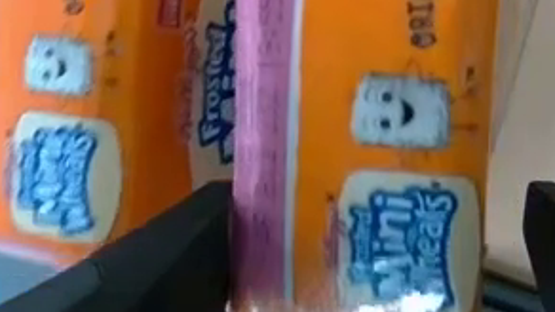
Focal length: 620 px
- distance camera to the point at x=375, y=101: 88 mm
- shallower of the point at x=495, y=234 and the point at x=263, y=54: The point at x=263, y=54
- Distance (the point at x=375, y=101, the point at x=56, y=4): 57 mm
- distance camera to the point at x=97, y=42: 103 mm
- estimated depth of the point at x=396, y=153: 88 mm
